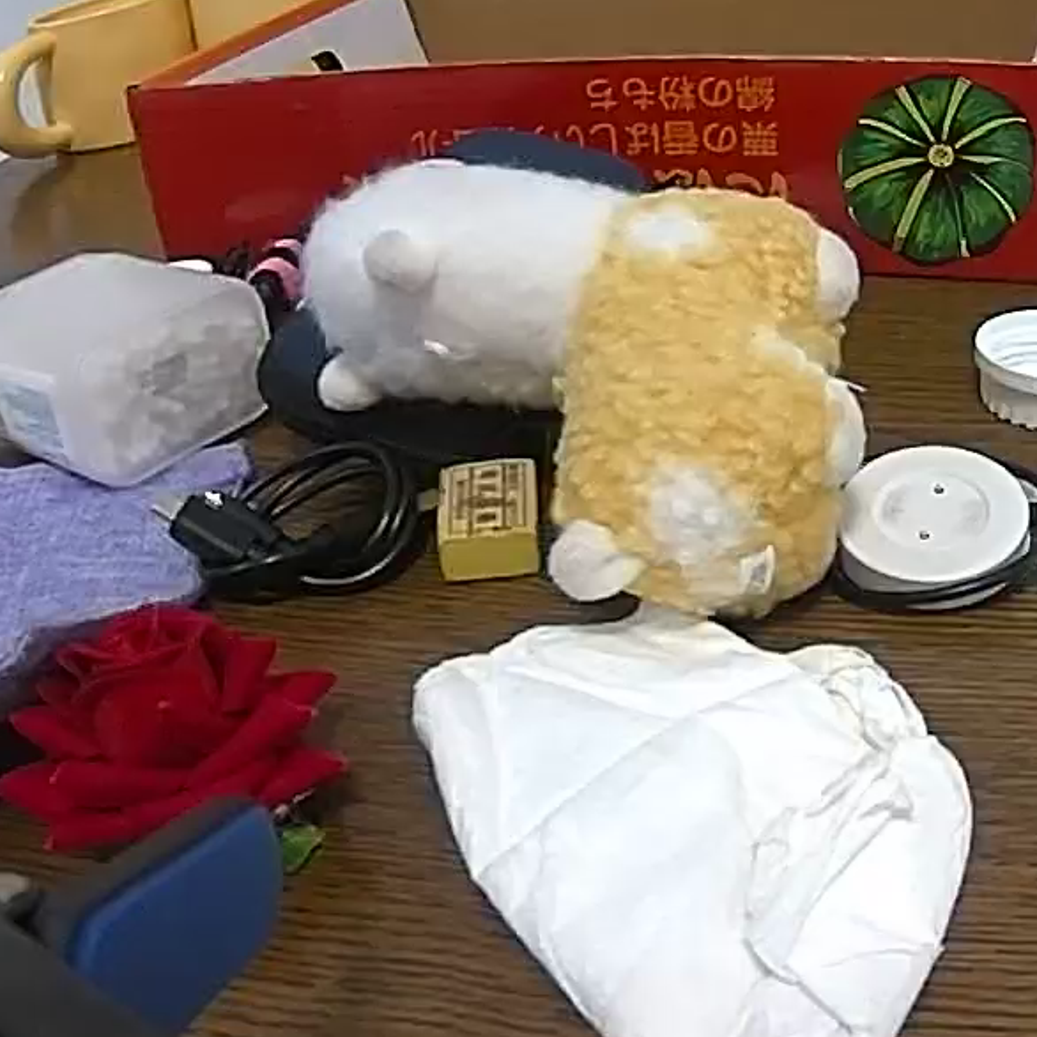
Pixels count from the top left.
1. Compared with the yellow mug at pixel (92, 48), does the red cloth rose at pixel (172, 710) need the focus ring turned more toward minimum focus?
yes
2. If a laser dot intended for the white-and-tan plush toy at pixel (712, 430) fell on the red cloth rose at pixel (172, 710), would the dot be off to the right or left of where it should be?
left
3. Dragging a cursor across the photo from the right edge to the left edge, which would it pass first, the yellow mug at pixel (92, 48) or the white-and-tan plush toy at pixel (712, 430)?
the white-and-tan plush toy
